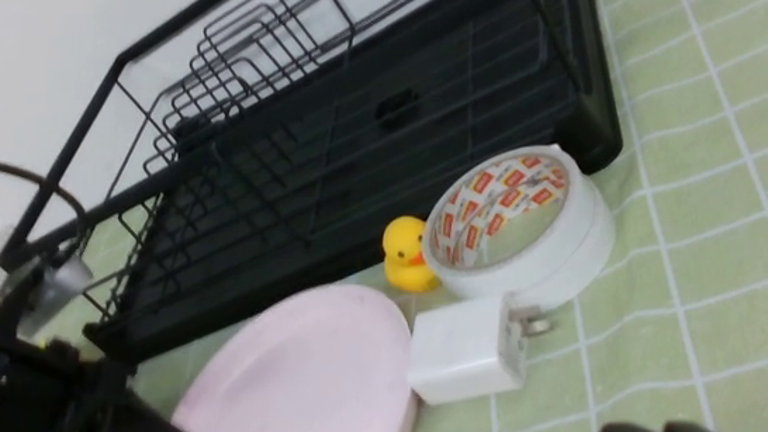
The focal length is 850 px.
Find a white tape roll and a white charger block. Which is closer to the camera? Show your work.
White tape roll: at (522, 228), depth ≈ 47.9 cm
White charger block: at (469, 345), depth ≈ 40.2 cm
Compare the depths: 40.2 < 47.9
Answer: white charger block
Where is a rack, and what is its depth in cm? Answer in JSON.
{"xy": [310, 97], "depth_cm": 47.7}
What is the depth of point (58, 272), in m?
0.484
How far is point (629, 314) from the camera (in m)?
0.390
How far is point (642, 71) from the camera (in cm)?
49.2
